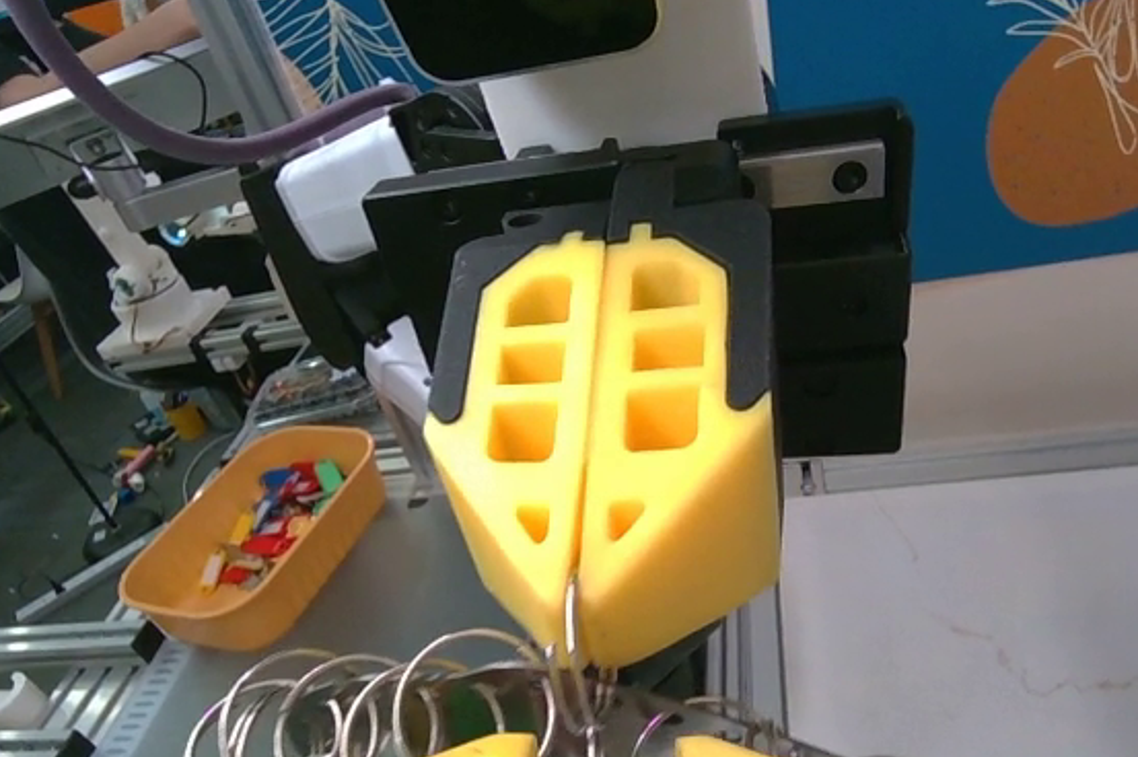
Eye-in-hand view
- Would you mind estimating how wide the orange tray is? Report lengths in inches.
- Approximately 9.8 in.
